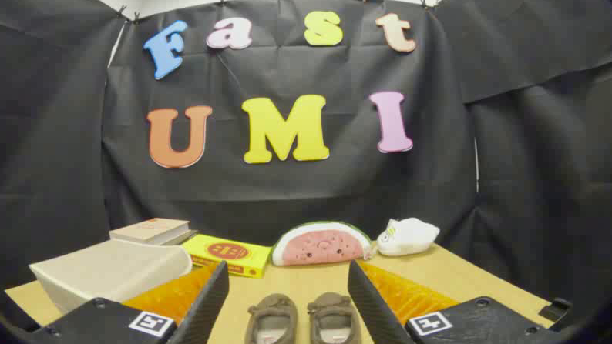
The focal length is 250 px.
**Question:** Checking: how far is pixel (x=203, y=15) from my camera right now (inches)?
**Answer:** 43.0 inches.

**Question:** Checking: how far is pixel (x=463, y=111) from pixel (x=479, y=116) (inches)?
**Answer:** 3.5 inches.

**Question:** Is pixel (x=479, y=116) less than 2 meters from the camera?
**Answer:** Yes.

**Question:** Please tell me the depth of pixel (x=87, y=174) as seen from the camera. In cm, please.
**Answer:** 84.2 centimeters.

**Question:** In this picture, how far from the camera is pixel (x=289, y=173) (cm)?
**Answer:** 104.5 centimeters.

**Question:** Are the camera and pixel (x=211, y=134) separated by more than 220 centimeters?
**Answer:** No.

